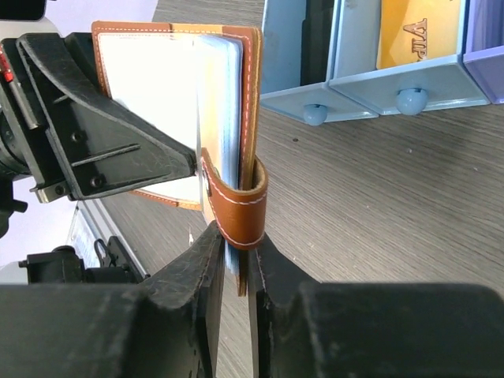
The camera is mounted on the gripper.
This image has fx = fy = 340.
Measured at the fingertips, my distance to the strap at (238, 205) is 46 millimetres.
